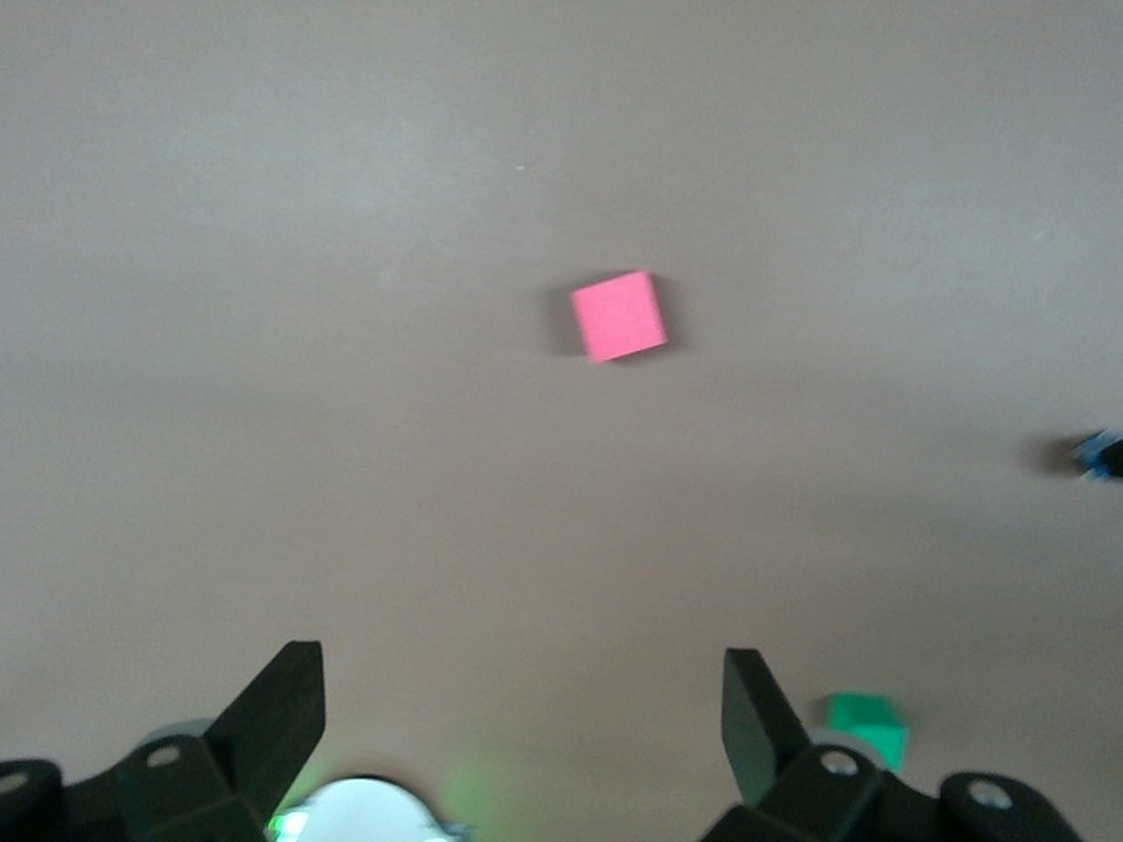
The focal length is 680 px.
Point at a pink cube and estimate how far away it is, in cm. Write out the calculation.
Location: (618, 307)
Edge pixels: (581, 327), (657, 306)
Span in the image = √((657 - 581)² + (327 - 306)²) = 79 px
Physical span ≈ 6.2 cm
Depth = focal length · physical span / span in the image = 680 · 6.2 / 79 = 53.4 cm
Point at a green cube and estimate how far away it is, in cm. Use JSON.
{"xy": [867, 718], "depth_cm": 62.5}
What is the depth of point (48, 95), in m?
0.583
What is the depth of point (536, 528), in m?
0.645
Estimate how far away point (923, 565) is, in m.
0.627
